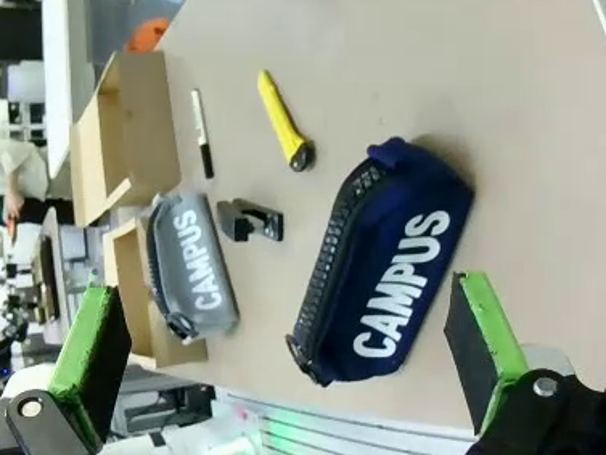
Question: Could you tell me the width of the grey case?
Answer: 10.1 centimetres

